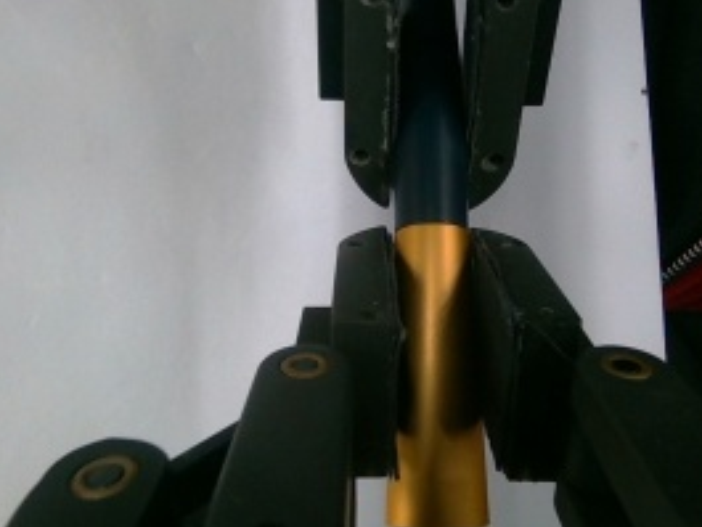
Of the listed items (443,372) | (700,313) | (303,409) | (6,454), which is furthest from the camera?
(700,313)

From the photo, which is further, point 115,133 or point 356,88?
point 115,133

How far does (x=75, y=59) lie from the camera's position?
173 mm

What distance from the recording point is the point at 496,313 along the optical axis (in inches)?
3.12

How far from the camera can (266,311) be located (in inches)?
6.99

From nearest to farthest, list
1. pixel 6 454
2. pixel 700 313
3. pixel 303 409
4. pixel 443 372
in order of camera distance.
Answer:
pixel 303 409 → pixel 443 372 → pixel 6 454 → pixel 700 313

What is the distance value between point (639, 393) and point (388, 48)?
0.064 meters

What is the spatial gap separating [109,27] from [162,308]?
0.279 ft

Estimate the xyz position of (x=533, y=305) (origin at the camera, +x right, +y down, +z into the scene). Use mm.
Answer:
(24, 6, 75)

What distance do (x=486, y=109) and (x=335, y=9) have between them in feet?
0.100

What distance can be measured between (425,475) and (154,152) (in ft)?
0.436

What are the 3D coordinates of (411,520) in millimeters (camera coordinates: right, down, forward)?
(9, 36, 80)

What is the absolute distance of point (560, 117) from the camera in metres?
0.189

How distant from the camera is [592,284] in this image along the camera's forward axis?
189 mm

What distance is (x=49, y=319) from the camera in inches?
6.71

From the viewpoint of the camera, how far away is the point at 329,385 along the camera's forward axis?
68 mm

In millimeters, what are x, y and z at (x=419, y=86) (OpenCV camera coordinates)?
(11, -29, 94)

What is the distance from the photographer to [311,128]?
0.591 ft

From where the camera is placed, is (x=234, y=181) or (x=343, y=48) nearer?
(x=343, y=48)

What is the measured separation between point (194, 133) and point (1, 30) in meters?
0.062

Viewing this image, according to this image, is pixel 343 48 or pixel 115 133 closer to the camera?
pixel 343 48

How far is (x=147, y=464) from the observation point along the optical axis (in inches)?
2.43

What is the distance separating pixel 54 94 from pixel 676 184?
209 mm
